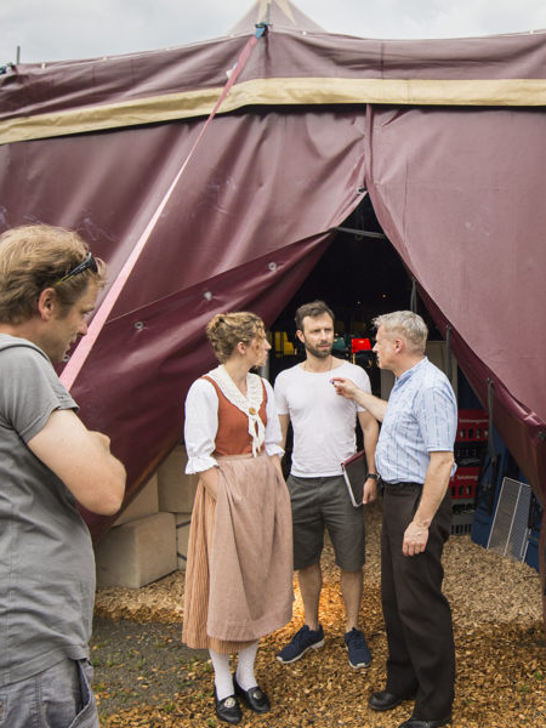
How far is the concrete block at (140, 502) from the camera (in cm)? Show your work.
Endpoints: (156, 475), (113, 526)
True size ≈ 40.5 cm
Apparent size = √((156 − 113)² + (526 − 475)²) = 67 px
Focal length ≈ 610 px
Depth = focal length × true size / apparent size = 610 × 40.5 / 67 = 368.7 cm
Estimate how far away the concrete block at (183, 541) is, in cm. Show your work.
Endpoints: (182, 512), (182, 570)
True size ≈ 36.7 cm
Apparent size = 570 − 512 = 58 px
Depth = focal length × true size / apparent size = 610 × 36.7 / 58 = 386.0 cm
